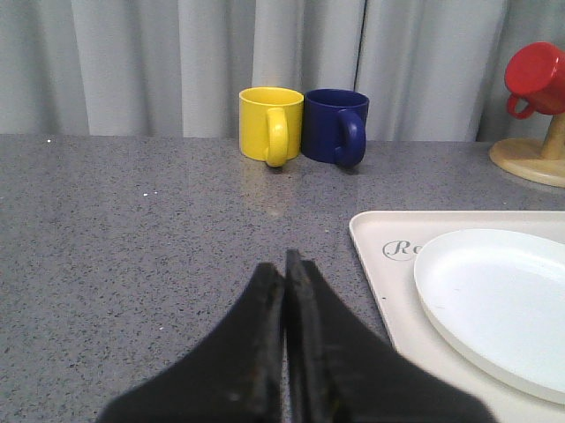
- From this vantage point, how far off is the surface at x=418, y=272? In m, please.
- About 0.361 meters from the camera.
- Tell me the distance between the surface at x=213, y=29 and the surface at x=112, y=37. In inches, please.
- About 5.4 inches apart.
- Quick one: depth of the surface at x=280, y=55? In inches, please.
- It's about 24.2 inches away.
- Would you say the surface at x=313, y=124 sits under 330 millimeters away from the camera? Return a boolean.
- false
